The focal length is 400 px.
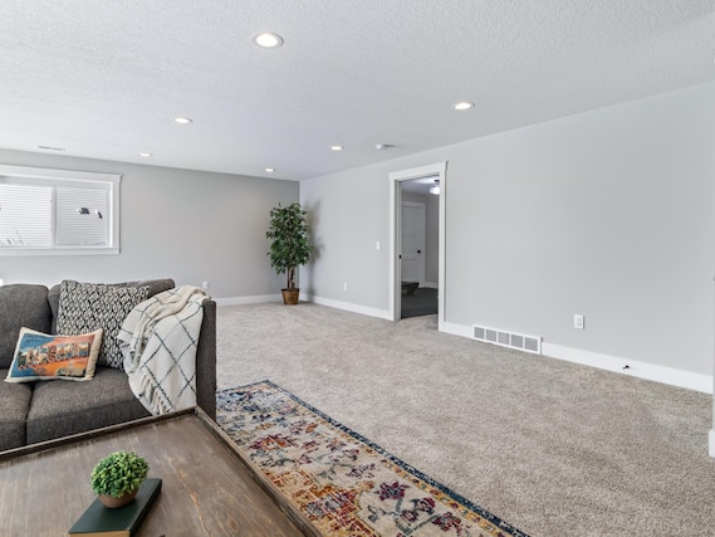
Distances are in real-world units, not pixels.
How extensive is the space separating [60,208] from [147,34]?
4441 millimetres

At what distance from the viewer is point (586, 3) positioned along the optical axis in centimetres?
209

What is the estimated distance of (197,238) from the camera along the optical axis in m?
6.65

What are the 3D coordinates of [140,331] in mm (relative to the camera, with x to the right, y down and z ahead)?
(-1144, 331, 2068)

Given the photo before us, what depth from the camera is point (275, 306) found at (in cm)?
689

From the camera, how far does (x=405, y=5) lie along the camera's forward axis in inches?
81.7

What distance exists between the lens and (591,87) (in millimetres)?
3153

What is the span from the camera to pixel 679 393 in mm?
3105

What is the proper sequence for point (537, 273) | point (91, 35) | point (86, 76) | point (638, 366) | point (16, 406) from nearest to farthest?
1. point (16, 406)
2. point (91, 35)
3. point (86, 76)
4. point (638, 366)
5. point (537, 273)

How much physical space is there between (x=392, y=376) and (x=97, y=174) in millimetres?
5214

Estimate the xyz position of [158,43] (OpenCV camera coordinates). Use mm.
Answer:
(-1216, -1376, 2410)

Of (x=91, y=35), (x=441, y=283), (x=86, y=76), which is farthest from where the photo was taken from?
(x=441, y=283)

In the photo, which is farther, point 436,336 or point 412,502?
point 436,336

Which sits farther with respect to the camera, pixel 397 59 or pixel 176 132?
pixel 176 132

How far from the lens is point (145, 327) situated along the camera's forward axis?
2072 millimetres

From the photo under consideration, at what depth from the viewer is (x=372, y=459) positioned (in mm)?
2075

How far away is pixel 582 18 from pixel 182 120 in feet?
11.1

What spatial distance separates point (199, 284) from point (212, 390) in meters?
4.90

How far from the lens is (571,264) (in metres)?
3.89

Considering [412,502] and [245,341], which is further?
[245,341]

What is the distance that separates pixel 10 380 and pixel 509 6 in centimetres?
312

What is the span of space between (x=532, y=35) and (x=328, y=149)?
304cm

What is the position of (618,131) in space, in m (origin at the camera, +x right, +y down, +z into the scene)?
(2.27, -1.19, 3.54)
